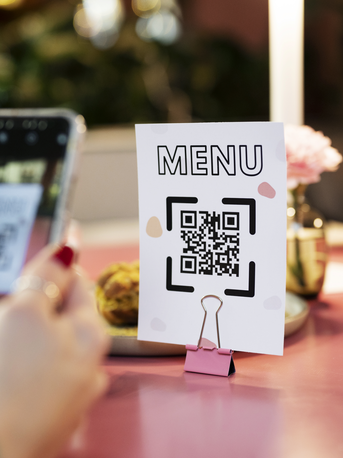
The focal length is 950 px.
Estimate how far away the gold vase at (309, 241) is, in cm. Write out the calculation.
Endpoints: (306, 185), (305, 296)
Physical span ≈ 9.9 cm
Apparent span = √((306 - 305)² + (296 - 185)²) = 111 px
Distance from the camera = focal length · physical span / apparent span = 950 · 9.9 / 111 = 84.7 cm
